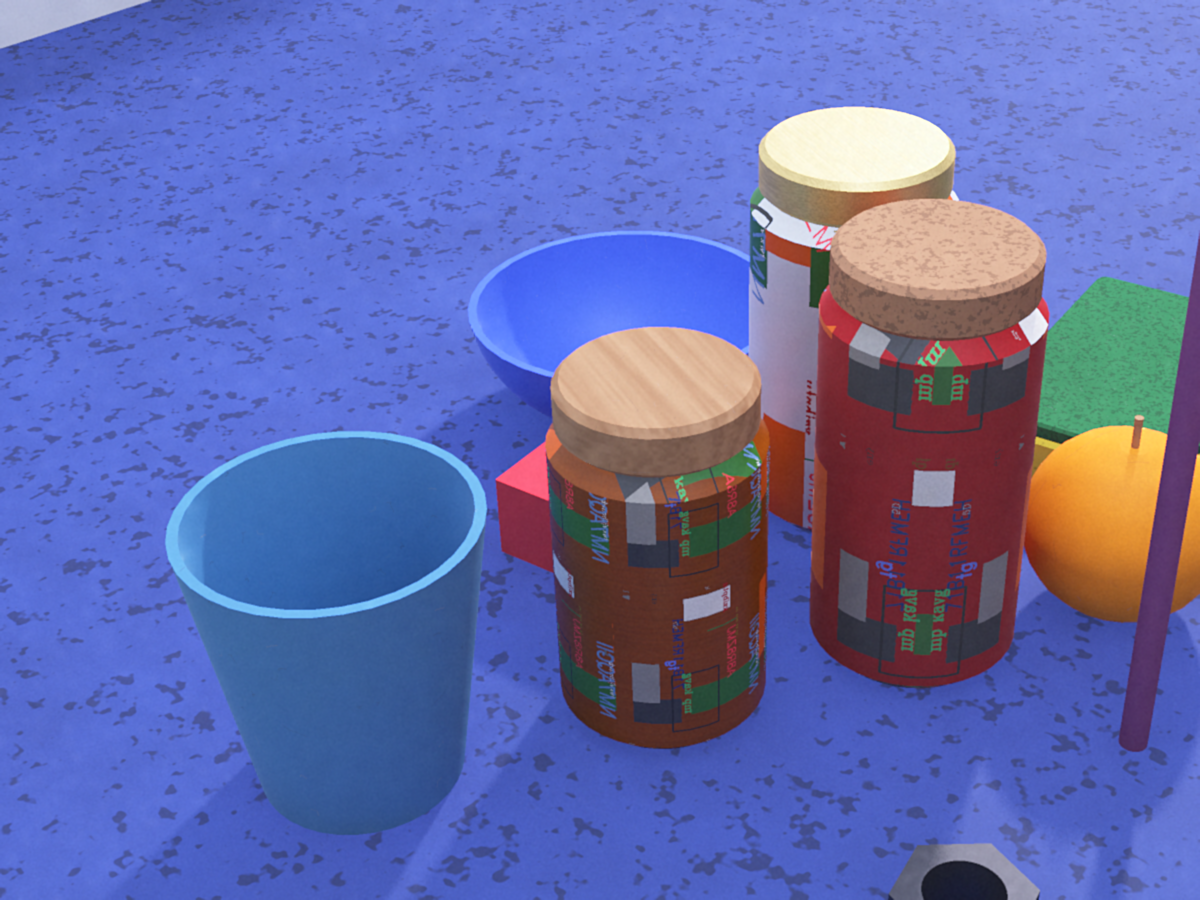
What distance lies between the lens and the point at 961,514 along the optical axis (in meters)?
0.492

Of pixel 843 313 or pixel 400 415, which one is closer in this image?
pixel 843 313

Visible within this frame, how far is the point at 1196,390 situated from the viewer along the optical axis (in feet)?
1.451

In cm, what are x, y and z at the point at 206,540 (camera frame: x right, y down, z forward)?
(-10.5, 2.4, 48.5)

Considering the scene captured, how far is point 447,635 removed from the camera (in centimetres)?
46.3

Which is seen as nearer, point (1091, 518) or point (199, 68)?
point (1091, 518)

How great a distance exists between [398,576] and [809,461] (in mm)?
142

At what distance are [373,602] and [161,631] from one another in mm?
156

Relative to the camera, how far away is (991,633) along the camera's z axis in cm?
52.2

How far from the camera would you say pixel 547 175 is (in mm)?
841

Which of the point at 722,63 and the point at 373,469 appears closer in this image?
the point at 373,469

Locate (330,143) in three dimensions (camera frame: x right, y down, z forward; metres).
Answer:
(-0.131, -0.149, 0.881)

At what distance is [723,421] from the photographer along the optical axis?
0.458 metres

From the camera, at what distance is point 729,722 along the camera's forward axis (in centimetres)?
51.0

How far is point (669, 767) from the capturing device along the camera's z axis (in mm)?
509

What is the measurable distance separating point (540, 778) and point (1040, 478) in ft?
0.574

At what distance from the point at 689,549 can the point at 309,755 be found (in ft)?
0.368
